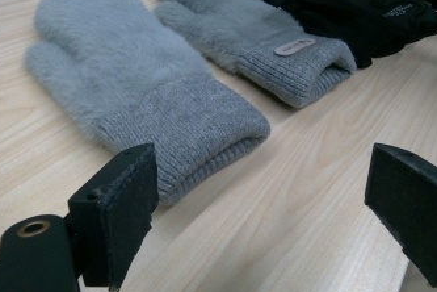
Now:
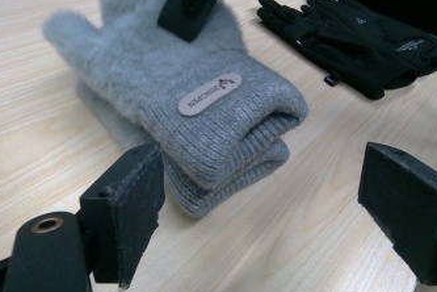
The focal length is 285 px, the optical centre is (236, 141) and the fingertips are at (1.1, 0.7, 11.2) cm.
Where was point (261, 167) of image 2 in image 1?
[239, 145]
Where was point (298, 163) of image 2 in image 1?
[281, 140]
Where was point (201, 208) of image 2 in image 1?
[170, 194]
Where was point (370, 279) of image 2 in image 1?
[360, 262]
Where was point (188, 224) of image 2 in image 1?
[158, 212]
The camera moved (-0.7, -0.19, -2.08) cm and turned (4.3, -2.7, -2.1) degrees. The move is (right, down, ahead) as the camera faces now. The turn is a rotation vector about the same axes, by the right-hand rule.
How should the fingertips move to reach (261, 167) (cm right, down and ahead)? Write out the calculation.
Match in image 1: (239, 145)
Lens distortion: small
With the camera's turn undone = (239, 145) rotated by (-4.3, 2.7, 2.1) degrees = (252, 167)
Parallax in x = 252 - 261 = -9 px, too small to triangulate
Estimated depth ≈ 19.2 cm
Right of the camera = (x - centre x) * depth / focal length = (261 - 236) * 19.2 / 285 = 1.7 cm
Down from the camera = (y - centre y) * depth / focal length = (167 - 141) * 19.2 / 285 = 1.8 cm
Offset = (right, down, depth) - fingertips = (1.7, 1.8, 19.2) - (1.1, 0.7, 11.2) = (0.6, 1.1, 8.0) cm
Is that point where the fingertips would close? no
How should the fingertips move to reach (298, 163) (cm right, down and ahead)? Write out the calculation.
Match in image 1: (281, 140)
Lens distortion: small
With the camera's turn undone = (281, 140) rotated by (-4.3, 2.7, 2.1) degrees = (295, 163)
Parallax in x = 295 - 298 = -3 px, too small to triangulate
Estimated depth ≈ 21.5 cm
Right of the camera = (x - centre x) * depth / focal length = (298 - 236) * 21.5 / 285 = 4.7 cm
Down from the camera = (y - centre y) * depth / focal length = (163 - 141) * 21.5 / 285 = 1.7 cm
Offset = (right, down, depth) - fingertips = (4.7, 1.7, 21.5) - (1.1, 0.7, 11.2) = (3.6, 1.0, 10.3) cm
Is that point where the fingertips would close? no
